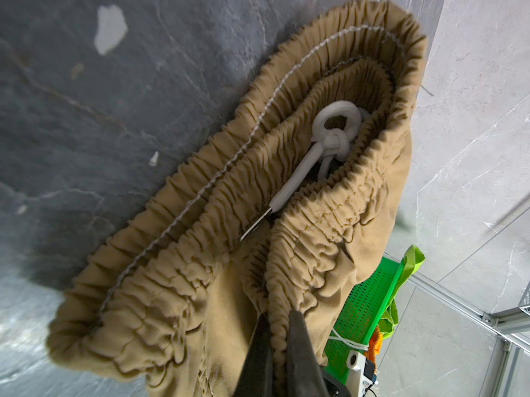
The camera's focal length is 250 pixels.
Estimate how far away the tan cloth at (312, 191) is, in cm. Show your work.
Actual size ~ 14.8 cm
Edge pixels: (146, 377), (423, 69)
Apparent size = sqrt((423 - 146)**2 + (377 - 69)**2) = 414 px
Distance = focal length * actual size / apparent size = 250 * 14.8 / 414 = 8.9 cm
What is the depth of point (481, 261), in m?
0.629
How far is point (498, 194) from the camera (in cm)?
45.6
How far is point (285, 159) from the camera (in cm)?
10.8
